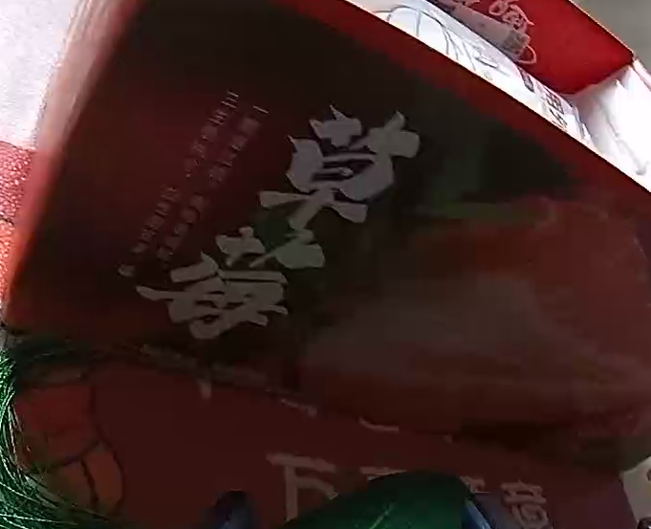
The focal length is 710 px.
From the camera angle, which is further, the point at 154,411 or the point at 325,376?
the point at 325,376

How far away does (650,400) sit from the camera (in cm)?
27.7

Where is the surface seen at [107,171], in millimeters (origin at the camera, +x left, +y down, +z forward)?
(51, -22, 161)

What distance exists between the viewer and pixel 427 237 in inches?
7.48

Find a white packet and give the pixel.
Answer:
(465,41)

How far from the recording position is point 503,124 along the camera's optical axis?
165 millimetres

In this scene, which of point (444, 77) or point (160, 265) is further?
point (160, 265)

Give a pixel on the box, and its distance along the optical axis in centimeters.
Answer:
(369, 175), 17.2 centimeters

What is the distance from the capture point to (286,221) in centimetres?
17.9

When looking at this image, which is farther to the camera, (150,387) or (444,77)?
(150,387)

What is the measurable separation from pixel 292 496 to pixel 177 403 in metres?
0.047

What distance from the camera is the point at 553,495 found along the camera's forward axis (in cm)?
29.3

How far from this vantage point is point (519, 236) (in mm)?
194

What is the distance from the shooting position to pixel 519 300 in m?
0.214

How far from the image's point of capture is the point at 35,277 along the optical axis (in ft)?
0.597

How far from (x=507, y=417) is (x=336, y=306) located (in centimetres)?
10.4

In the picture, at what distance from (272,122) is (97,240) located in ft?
0.181

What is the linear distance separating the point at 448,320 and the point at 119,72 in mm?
125

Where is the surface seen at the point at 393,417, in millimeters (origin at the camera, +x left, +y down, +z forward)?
(-25, 56, 259)
